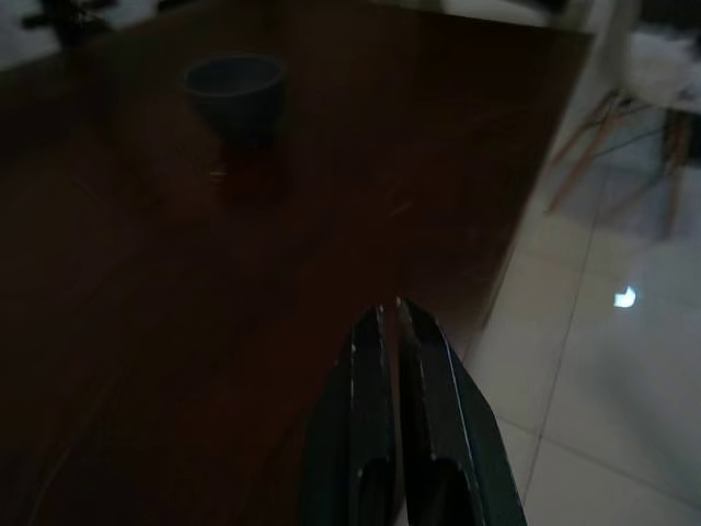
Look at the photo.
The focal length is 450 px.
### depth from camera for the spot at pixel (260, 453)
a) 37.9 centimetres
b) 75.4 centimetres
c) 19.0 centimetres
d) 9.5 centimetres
c

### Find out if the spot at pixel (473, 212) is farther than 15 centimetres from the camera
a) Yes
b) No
a

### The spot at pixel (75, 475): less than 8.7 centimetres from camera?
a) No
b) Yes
a

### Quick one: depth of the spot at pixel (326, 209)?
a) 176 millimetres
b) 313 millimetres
b

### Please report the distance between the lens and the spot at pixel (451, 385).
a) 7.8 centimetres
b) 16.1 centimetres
a

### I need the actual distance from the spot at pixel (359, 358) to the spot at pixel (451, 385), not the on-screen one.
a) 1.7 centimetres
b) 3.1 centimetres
a

